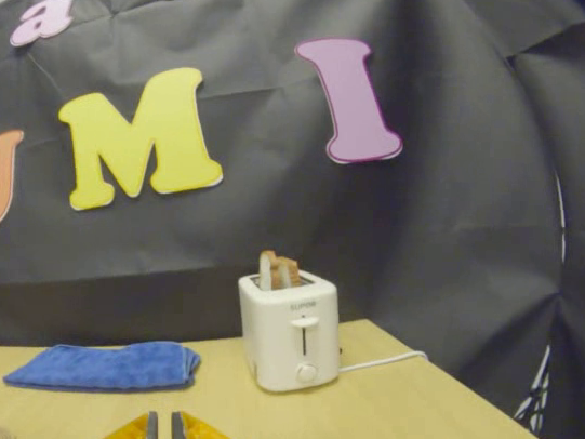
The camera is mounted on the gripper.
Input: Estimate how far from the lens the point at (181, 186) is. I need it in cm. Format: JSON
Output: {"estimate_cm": 71.7}
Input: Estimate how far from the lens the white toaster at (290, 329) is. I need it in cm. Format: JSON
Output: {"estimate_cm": 46.2}
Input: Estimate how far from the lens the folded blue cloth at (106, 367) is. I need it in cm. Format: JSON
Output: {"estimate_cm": 52.7}
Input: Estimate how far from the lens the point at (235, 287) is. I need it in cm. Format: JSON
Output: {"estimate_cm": 72.5}
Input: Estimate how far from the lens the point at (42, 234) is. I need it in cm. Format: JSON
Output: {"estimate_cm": 70.7}
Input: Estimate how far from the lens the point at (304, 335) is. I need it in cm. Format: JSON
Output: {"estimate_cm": 46.4}
